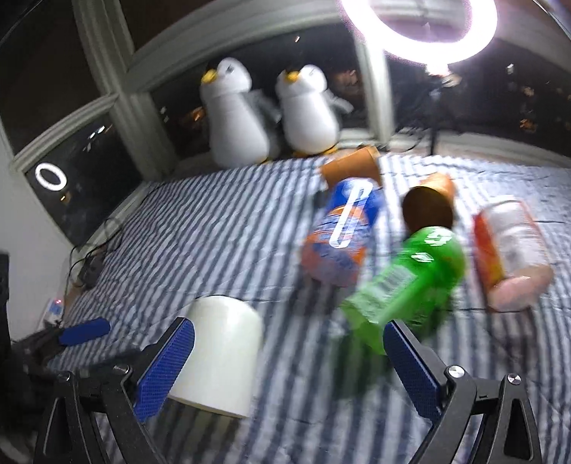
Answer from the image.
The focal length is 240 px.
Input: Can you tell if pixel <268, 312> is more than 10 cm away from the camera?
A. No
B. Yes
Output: B.
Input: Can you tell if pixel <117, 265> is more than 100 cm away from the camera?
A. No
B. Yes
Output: A.
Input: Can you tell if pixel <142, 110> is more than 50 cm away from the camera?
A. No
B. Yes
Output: B.
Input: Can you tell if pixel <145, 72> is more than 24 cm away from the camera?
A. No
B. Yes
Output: B.
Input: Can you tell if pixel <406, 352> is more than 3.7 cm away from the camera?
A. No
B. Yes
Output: B.
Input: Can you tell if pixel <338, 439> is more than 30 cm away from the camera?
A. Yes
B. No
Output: B.
